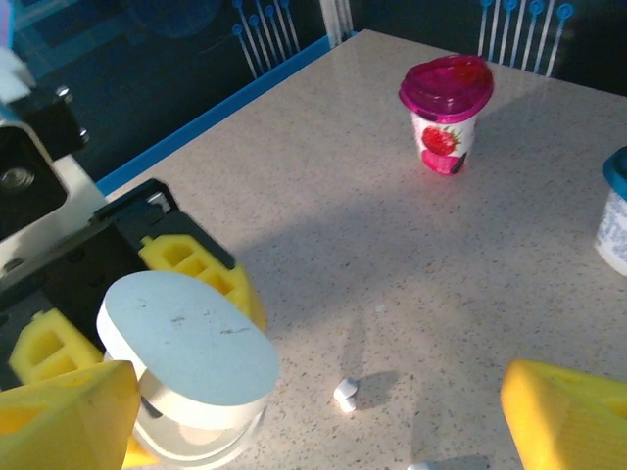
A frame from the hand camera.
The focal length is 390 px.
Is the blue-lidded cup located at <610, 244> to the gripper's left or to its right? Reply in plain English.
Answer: Looks like right.
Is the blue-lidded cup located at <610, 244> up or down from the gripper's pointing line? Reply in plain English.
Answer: It's down in the gripper's frame.
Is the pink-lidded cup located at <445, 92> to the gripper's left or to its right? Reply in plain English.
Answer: Looks like right.
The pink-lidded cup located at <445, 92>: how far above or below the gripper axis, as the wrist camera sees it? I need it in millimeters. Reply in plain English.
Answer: Target offset 34mm up.
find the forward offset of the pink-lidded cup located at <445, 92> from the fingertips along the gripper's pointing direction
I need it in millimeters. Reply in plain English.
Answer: Approx. 344mm.
